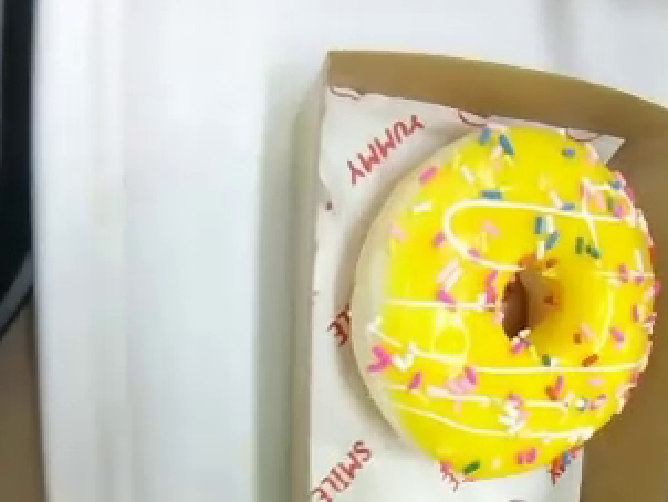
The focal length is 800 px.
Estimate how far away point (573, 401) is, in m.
0.202
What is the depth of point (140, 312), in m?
0.183
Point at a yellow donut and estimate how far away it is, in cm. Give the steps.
Location: (512, 217)
Endpoints: (504, 127), (504, 474)
Span in pixels = 474 - 127 = 347 px
Physical span ~ 8.8 cm
Distance from the camera = focal length * physical span / span in pixels = 800 * 8.8 / 347 = 20.3 cm
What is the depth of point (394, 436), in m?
0.221
